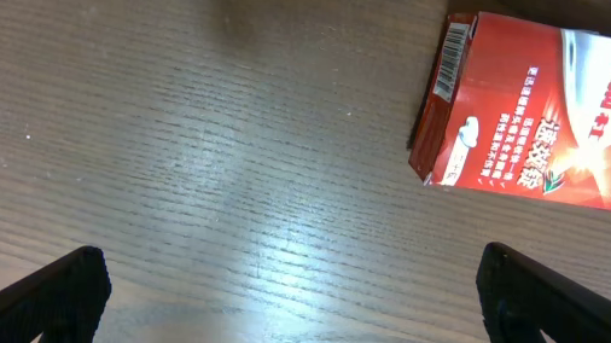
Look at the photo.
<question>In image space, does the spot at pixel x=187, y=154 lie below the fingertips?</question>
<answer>No.</answer>
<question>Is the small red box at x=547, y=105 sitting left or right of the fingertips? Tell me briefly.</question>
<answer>Confirmed: right.</answer>
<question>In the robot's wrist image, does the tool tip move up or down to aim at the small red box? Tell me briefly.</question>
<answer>Up in the wrist-cam view.</answer>
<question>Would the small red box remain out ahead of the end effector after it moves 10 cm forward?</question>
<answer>no</answer>
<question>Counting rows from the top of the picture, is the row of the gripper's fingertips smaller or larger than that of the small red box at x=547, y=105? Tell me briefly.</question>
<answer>The row number is larger for the gripper's fingertips.</answer>
